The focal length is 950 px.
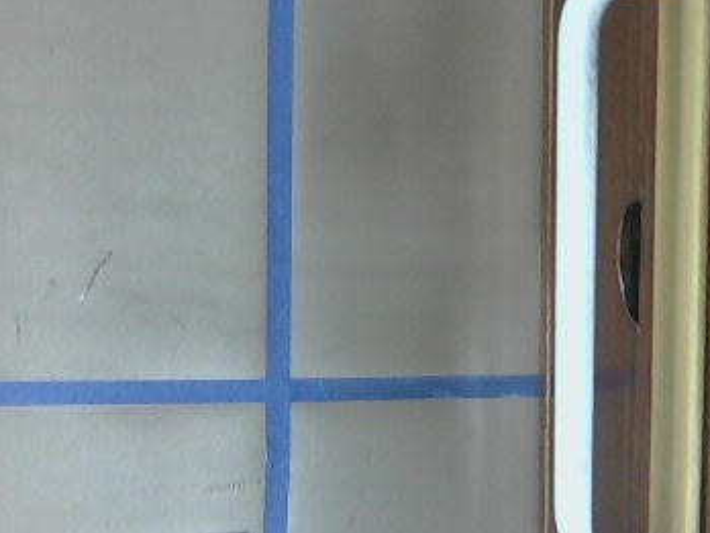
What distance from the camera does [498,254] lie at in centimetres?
39.8

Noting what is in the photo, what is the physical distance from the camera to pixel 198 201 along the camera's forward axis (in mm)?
387

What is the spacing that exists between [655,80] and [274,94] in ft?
0.573

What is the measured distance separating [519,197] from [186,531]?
0.197m

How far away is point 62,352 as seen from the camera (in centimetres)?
39.4

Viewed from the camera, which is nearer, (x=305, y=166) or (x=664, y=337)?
(x=664, y=337)

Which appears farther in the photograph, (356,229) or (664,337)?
(356,229)

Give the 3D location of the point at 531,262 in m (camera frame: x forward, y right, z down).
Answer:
(0.400, 0.075, -0.002)

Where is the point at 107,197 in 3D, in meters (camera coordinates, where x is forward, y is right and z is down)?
(0.384, -0.097, -0.028)

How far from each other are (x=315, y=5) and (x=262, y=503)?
0.207 meters

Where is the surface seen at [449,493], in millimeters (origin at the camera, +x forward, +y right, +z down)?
(416, 42, 98)

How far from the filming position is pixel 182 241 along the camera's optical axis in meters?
0.389

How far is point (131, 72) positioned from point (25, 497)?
6.91 inches

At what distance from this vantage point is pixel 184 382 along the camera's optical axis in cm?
39.9

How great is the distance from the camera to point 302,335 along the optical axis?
399 millimetres

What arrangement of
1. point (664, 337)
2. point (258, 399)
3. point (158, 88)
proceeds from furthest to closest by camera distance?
point (258, 399) > point (158, 88) > point (664, 337)

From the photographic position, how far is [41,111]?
376 mm

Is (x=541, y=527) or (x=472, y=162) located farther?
(x=541, y=527)

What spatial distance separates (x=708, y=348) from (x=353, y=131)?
0.196m

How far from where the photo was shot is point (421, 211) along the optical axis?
393mm

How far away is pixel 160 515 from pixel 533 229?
0.195 metres

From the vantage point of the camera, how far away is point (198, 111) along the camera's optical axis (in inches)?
14.97

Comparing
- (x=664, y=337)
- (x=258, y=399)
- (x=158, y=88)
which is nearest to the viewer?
(x=664, y=337)
